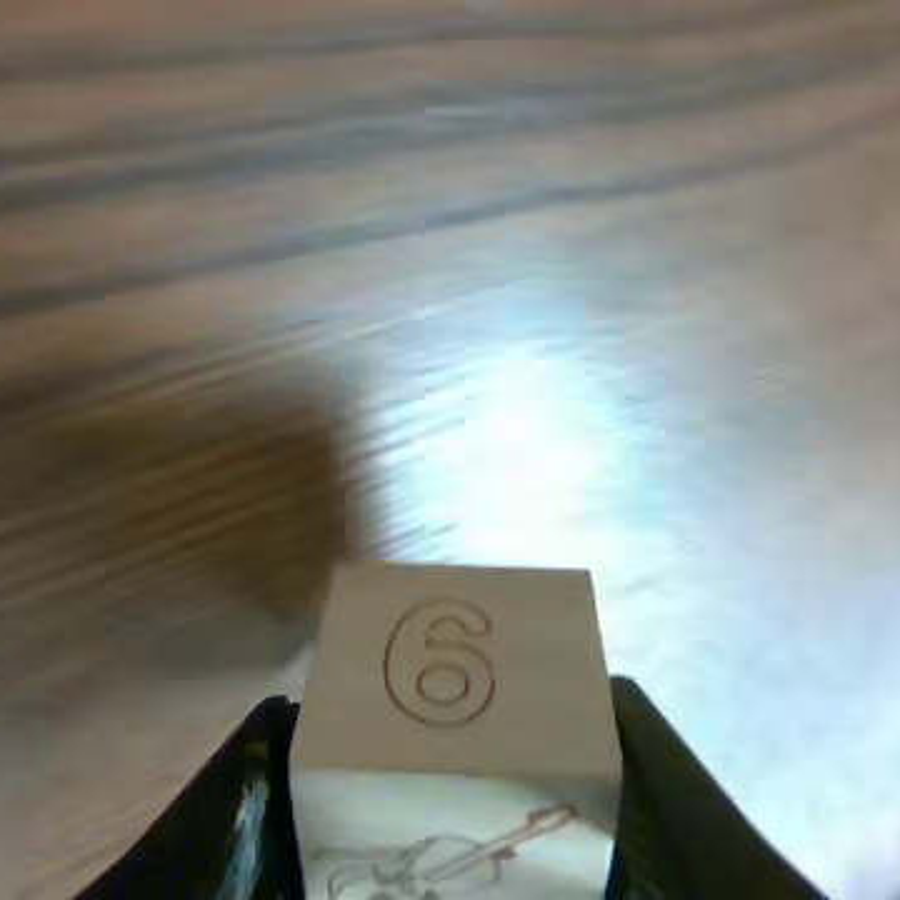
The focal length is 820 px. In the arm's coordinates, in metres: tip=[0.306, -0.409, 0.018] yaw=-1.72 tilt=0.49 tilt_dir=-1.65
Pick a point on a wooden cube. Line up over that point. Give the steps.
Wooden cube: at (451, 688)
Spot straight below the gripper: (334, 622)
Offset right in the picture: about -0.004 m
Offset up in the picture: about 0.020 m (measured in the arm's xy plane; from this camera angle, the point appears below the landing spot)
Picture right, in the arm's axes = (cos(yaw), sin(yaw)) = (cos(-1.72), sin(-1.72)) = (-0.149, -0.989)
Picture up, in the arm's axes = (-sin(yaw), cos(yaw)) = (0.989, -0.149)
Move = offset right * picture right + offset up * picture up = -0.004 * (-0.149, -0.989) + 0.020 * (0.989, -0.149) = (0.020, 0.001) m
Goal = tip + move = (0.306, -0.409) + (0.020, 0.001) = (0.326, -0.408) m
Length of the move = sqrt(0.020^2 + 0.001^2) = 0.02002 m
Lined up before the move (within 0.02 m)? 0.02002 >= 0.02, so no
